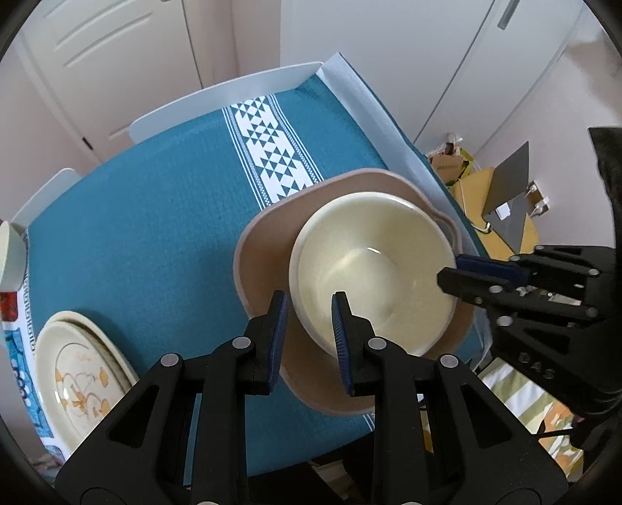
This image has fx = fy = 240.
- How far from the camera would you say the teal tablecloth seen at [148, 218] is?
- 234 mm
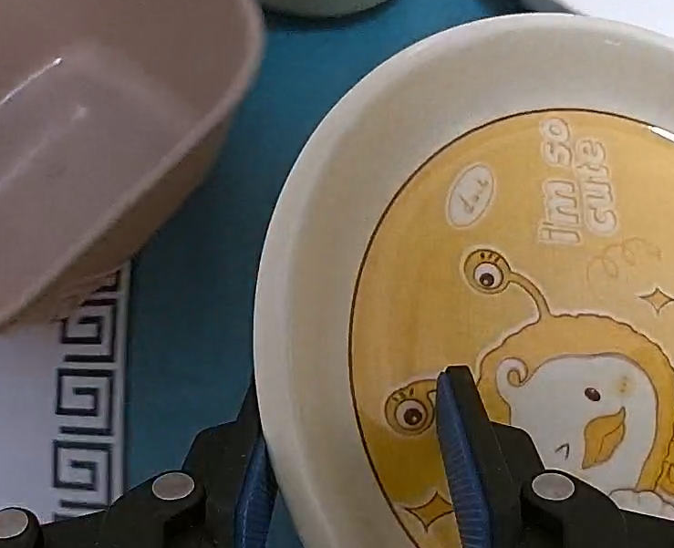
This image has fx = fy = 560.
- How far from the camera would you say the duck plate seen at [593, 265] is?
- 165 mm
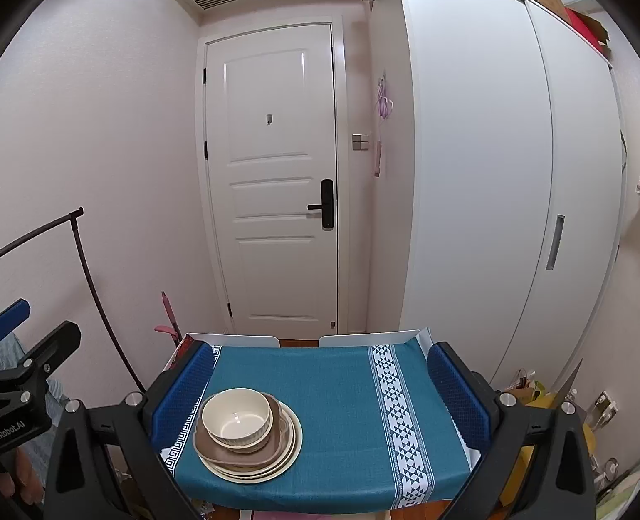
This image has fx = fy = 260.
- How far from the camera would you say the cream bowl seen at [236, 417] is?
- 413 mm
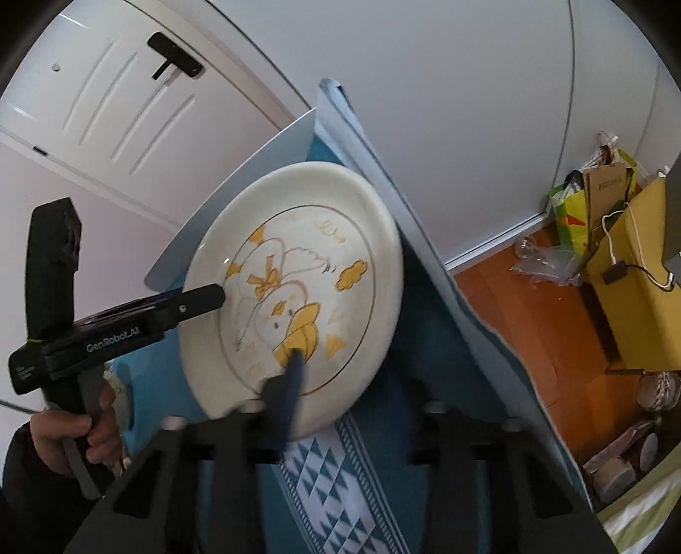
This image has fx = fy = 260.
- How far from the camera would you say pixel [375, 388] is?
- 128 mm
